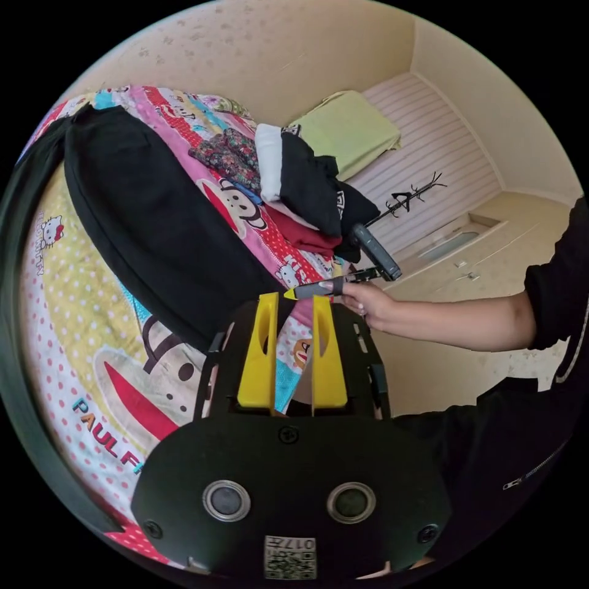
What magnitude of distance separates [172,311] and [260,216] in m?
0.465

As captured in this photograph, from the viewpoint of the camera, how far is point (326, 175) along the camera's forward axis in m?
0.556

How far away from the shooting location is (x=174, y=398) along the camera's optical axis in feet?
0.651

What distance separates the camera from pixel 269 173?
0.463 metres

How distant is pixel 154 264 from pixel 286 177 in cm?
42.5

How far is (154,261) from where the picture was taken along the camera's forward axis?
24.9 cm

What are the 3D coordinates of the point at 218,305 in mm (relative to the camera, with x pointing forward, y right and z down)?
(316, -155, 9)

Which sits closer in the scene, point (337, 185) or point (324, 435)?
point (324, 435)

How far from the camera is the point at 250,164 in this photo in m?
0.520

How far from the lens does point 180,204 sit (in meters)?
0.335

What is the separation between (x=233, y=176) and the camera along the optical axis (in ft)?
1.666

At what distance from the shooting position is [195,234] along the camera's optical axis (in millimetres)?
341

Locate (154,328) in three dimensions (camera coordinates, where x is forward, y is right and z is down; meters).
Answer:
(0.222, -0.235, 0.046)

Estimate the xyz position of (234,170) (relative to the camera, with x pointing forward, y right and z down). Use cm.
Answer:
(49.1, -22.9, -46.9)

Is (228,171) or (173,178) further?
(228,171)

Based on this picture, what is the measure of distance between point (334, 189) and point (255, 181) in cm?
30.4

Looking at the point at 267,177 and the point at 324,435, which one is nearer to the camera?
the point at 324,435

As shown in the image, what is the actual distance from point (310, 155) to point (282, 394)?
76.1 centimetres

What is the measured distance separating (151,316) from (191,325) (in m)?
0.073

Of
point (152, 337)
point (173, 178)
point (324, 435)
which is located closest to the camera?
point (324, 435)

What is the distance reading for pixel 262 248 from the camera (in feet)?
1.676

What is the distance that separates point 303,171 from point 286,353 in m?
0.547

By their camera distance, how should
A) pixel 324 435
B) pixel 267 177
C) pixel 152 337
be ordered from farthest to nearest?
pixel 267 177 → pixel 152 337 → pixel 324 435
